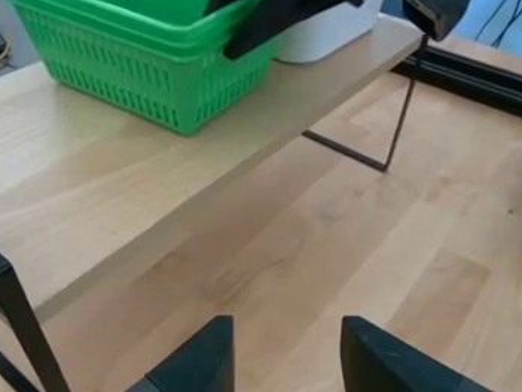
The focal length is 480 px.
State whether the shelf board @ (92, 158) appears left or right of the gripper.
Left.
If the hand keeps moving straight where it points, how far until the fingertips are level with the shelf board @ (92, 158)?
186mm.
